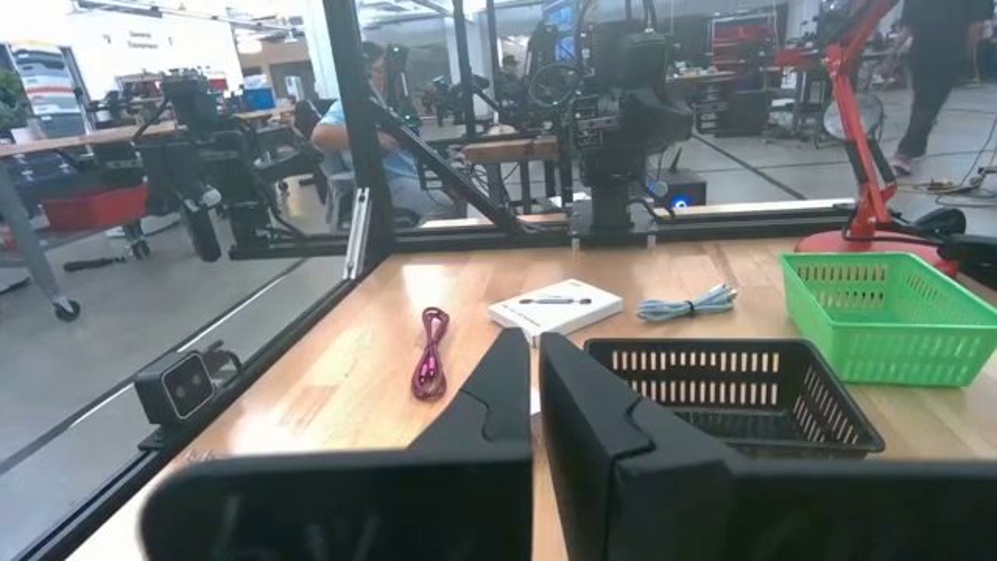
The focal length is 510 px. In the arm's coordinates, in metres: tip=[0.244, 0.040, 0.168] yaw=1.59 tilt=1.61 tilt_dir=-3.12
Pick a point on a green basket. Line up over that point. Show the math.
Green basket: pixel (877, 329)
Spot straight below the gripper: below the image
Gap right in the image ≈ 0.243 m
Gap up in the image ≈ 0.225 m
Image right, in the arm's axes = (cos(yaw), sin(yaw)) = (cos(1.59), sin(1.59)) = (-0.019, 1.000)
Image up, in the arm's axes = (-sin(yaw), cos(yaw)) = (-1.000, -0.019)
Move = gap right × image right + gap up × image up = 0.243 × (-0.019, 1.000) + 0.225 × (-1.000, -0.019) = (-0.230, 0.239) m
Target = tip + move = (0.244, 0.040) + (-0.230, 0.239) = (0.014, 0.279) m
Length of the move = √((-0.230)² + 0.239²) = 0.332 m
Lined up already (within 0.02 m)? 0.332 ≥ 0.02, so no
